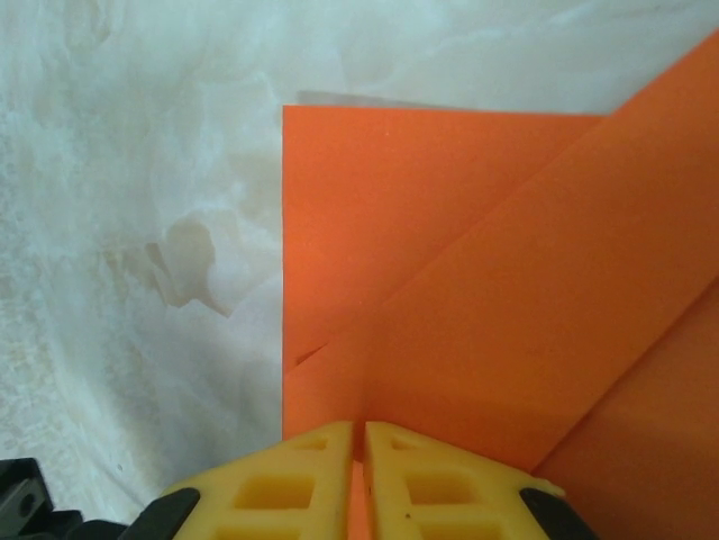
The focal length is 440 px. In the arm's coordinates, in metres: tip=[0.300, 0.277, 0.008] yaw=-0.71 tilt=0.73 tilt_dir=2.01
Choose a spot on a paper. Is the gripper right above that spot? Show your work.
Paper: pixel (471, 294)
Spot straight below the gripper: (364, 440)
Error right in the picture ~ 0.023 m
Error up in the picture ~ 0.036 m
Picture right, in the arm's axes = (cos(yaw), sin(yaw)) = (cos(-0.71), sin(-0.71)) = (0.758, -0.652)
Picture up, in the arm's axes = (-sin(yaw), cos(yaw)) = (0.652, 0.758)
Move = error right * picture right + error up * picture up = 0.023 * (0.758, -0.652) + 0.036 * (0.652, 0.758) = (0.041, 0.012) m
Target = tip + move = (0.300, 0.277) + (0.041, 0.012) = (0.341, 0.289) m
Length of the move = sqrt(0.041**2 + 0.012**2) = 0.043 m
Lined up (within 0.02 m)? 0.043 >= 0.02, so no
